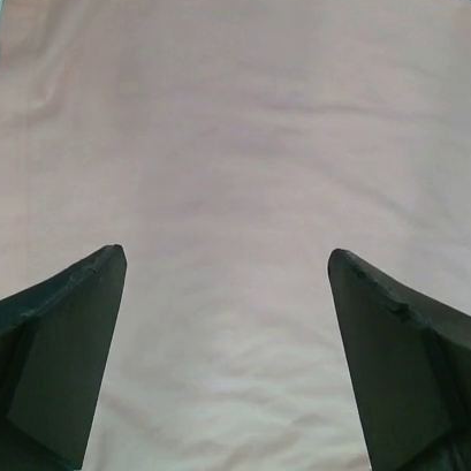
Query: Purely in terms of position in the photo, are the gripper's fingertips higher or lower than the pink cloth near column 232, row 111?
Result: Lower.
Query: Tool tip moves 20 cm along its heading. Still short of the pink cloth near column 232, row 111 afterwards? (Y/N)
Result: N.
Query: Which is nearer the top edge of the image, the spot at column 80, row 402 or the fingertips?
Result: The fingertips.
